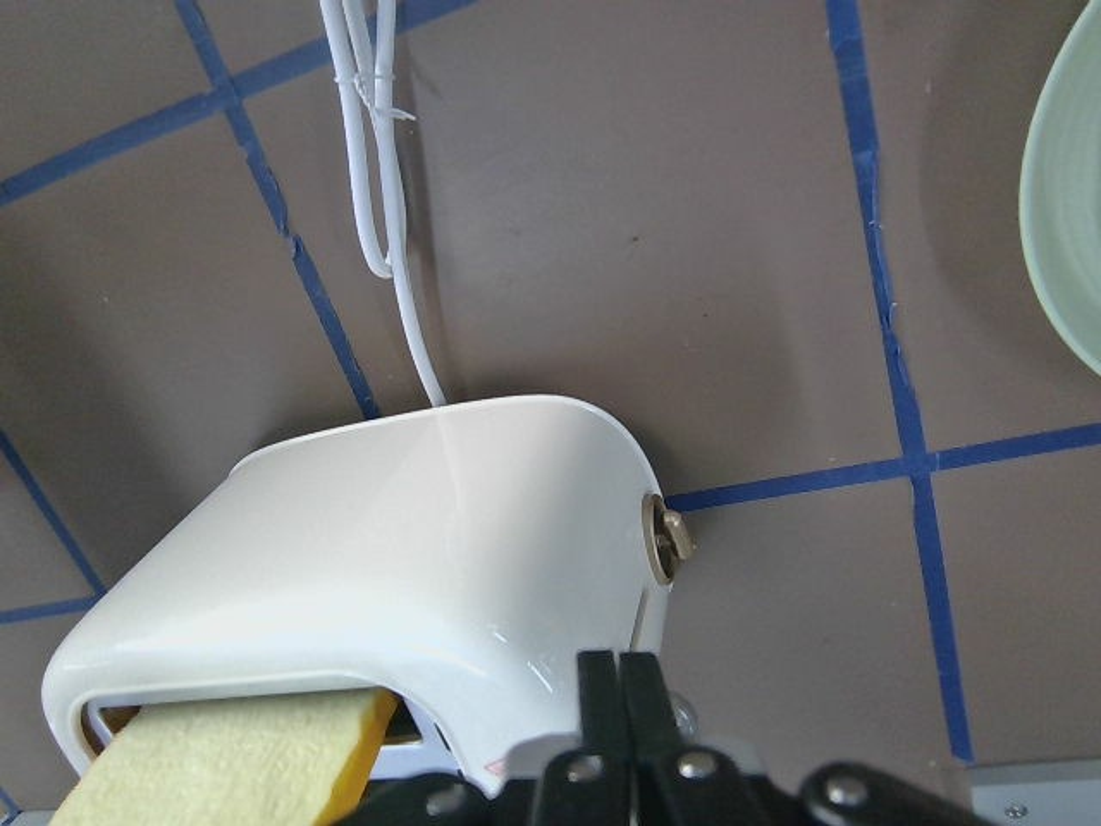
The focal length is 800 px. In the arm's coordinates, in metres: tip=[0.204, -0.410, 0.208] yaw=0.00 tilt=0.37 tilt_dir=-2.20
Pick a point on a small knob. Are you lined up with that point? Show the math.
Small knob: at (675, 532)
Spot straight below the gripper: (687, 355)
Gap right in the image ≈ 0.000 m
Gap up in the image ≈ -0.067 m
Image right, in the arm's axes = (cos(yaw), sin(yaw)) = (cos(0.00), sin(0.00)) = (1.000, 0.000)
Image up, in the arm's axes = (-sin(yaw), cos(yaw)) = (0.000, 1.000)
Move = gap right × image right + gap up × image up = 0.000 × (1.000, 0.000) + (-0.067) × (0.000, 1.000) = (0.000, -0.067) m
Goal = tip + move = (0.204, -0.410) + (0.000, -0.067) = (0.204, -0.477) m
Length of the move = √(0.000² + (-0.067)²) = 0.067 m
Lined up (within 0.02 m)? 0.067 ≥ 0.02, so no
